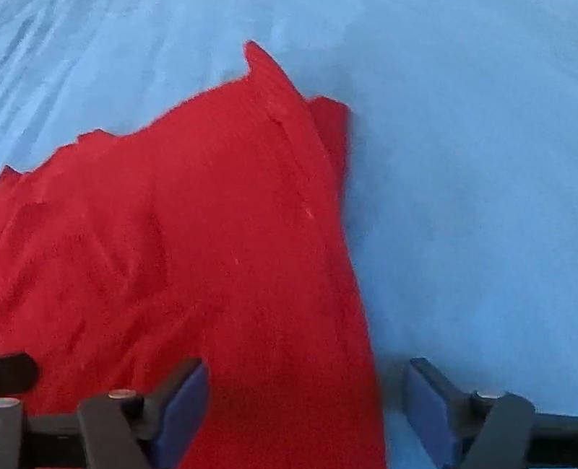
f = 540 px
Is it the case that the point at (493,280) lies farther from the camera than the point at (451,10)?
No.

From the camera, how far is the point at (384,307)?
In this image, the depth of the point at (384,307) is roughly 15 centimeters.

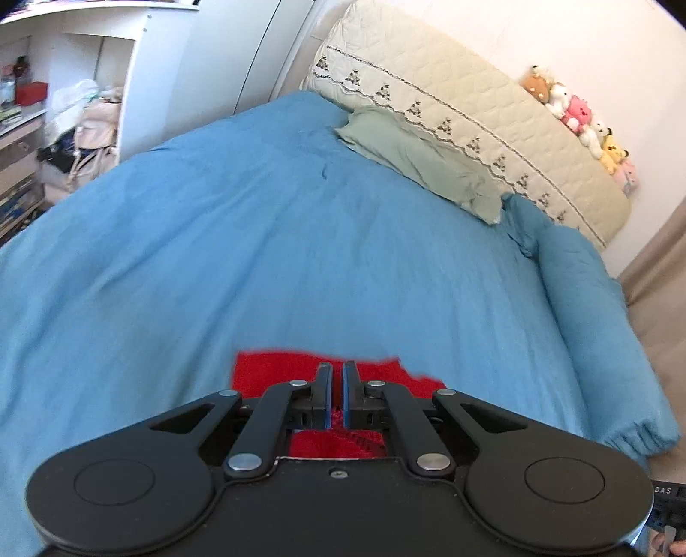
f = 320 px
Is it the case that the point at (173,429) lies farther from the camera than the point at (227,250)?
No.

From the camera, how far is the point at (390,343)?
In this image, the depth of the point at (390,343) is roughly 47 centimeters.

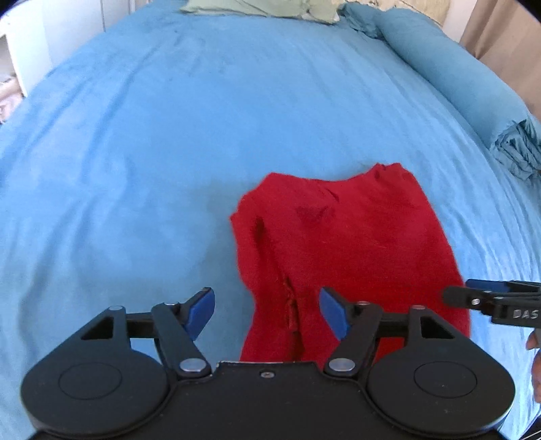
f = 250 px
Is it the case that the point at (414,77) lies farther from the camera than the point at (243,86)?
Yes.

From the camera, how far is the point at (375,100)?
In this image, the depth of the point at (375,100) is roughly 43 centimeters.

